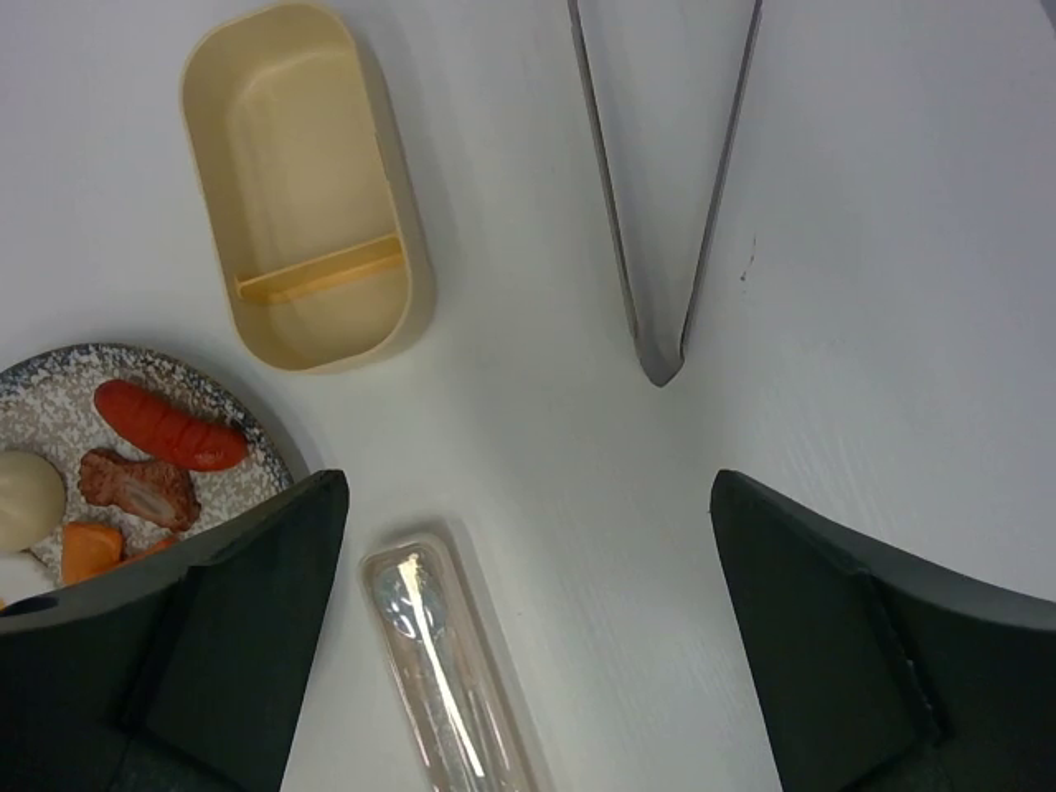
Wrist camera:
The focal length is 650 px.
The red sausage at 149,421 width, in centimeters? 2.8 cm
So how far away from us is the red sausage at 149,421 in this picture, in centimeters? 35.2 cm
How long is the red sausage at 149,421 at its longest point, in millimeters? 92 mm
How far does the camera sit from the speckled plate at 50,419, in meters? 0.391 m
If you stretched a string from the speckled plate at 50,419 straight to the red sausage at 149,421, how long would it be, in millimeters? 93 mm
